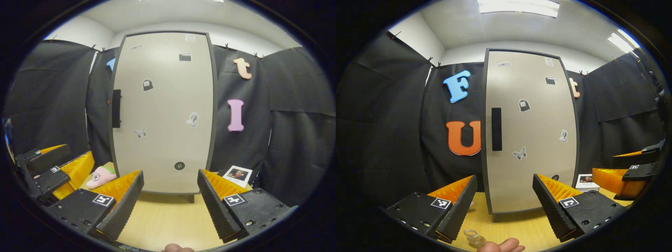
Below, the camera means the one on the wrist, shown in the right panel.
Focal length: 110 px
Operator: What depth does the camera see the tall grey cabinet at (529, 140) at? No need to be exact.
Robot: 37 cm
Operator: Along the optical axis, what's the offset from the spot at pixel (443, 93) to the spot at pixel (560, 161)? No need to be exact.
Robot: -51 cm
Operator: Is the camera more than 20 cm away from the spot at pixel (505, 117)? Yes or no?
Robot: yes
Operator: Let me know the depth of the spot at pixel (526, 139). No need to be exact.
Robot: 37 cm
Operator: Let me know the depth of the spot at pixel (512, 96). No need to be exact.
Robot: 38 cm
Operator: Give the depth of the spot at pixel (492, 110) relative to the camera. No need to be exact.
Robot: 37 cm
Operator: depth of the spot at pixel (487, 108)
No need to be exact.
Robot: 37 cm
